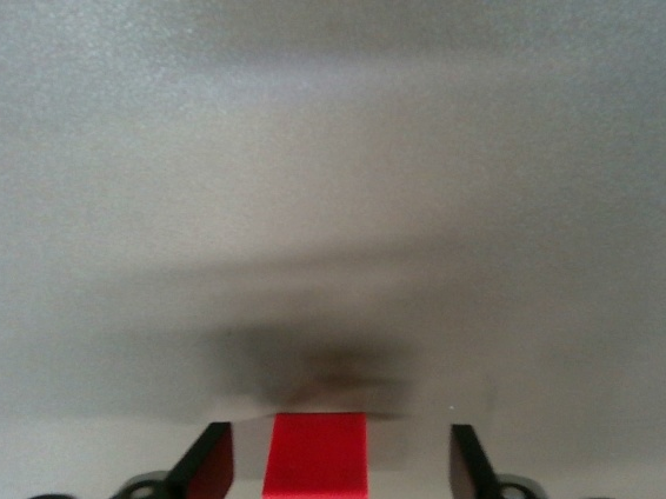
### How far is the fingertip position from the red cube at (317, 483)? Give it in inches. Digits only.
0.8

